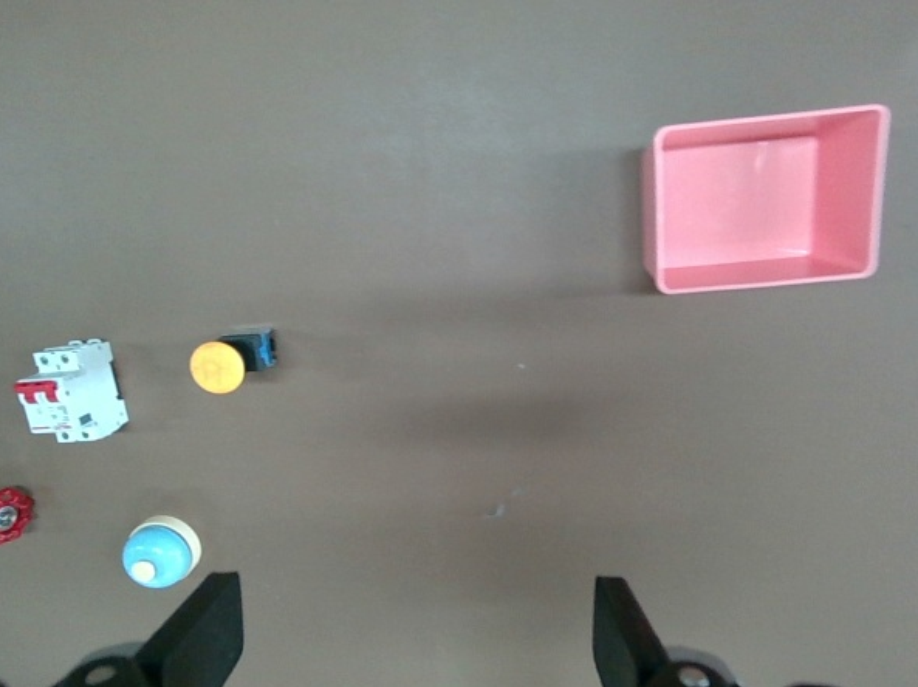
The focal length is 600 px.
Question: Determine the lateral and vertical displacement of the end effector required to align it with the white breaker in the gripper's frame.
Answer: Left by 29.4 cm and up by 0.2 cm.

Question: lateral delta fingertips to the yellow button
Answer: Left by 16.5 cm.

Question: From the hand camera, give the yellow button's vertical offset from the gripper centerline.
Answer: Up by 3.3 cm.

Question: Camera distance of the white breaker?
Answer: Approximately 46.9 cm.

